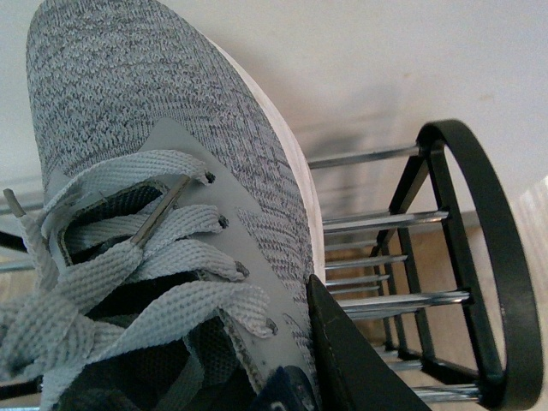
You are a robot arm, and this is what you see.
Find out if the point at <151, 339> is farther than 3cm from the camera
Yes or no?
Yes

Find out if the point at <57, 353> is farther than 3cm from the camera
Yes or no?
Yes

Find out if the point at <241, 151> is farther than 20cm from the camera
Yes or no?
No

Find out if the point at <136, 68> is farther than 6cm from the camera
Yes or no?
Yes

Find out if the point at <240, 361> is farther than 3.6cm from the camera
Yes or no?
Yes

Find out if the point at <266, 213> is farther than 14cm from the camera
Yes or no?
No

